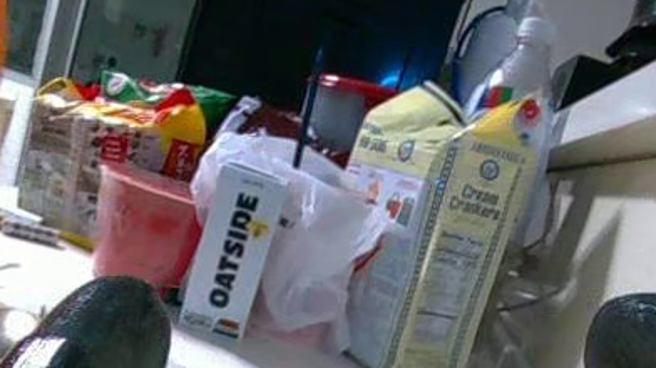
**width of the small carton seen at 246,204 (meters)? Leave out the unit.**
0.046

